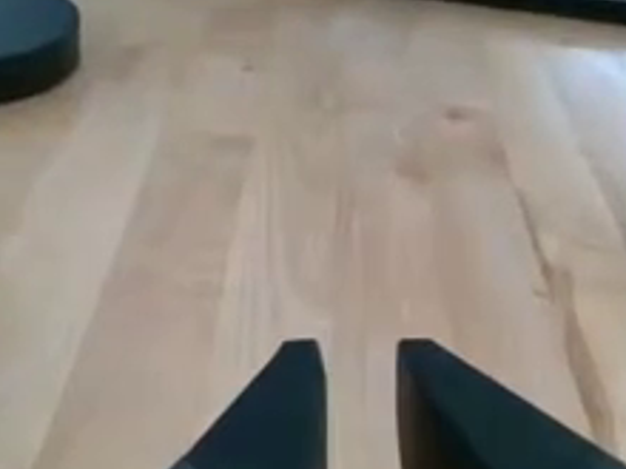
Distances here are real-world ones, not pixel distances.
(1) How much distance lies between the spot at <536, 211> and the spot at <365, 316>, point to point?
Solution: The distance is about 135 millimeters.
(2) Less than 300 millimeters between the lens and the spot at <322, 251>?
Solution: No.
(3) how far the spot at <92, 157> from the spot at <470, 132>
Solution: The distance is about 217 millimeters.
